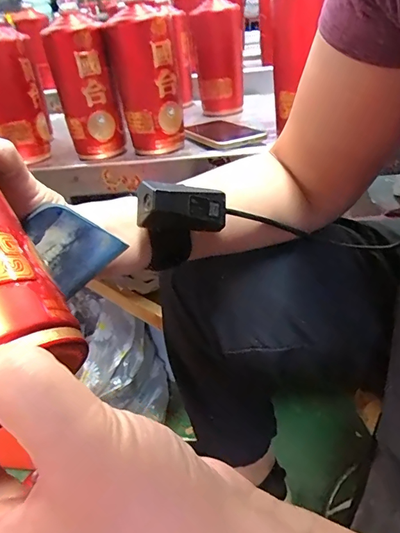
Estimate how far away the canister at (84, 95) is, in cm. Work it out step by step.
Edges: (65, 12), (101, 159)
Physical span ≈ 21.2 cm
Span in the image = √((101 - 65)² + (159 - 12)²) = 151 px
Focal length ≈ 410 px
Depth = focal length · physical span / span in the image = 410 · 21.2 / 151 = 57.6 cm
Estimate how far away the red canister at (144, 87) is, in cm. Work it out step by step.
Edges: (133, 0), (159, 155)
Physical span ≈ 21.9 cm
Span in the image = √((159 - 133)² + (155 - 0)²) = 157 px
Depth = focal length · physical span / span in the image = 410 · 21.9 / 157 = 57.2 cm
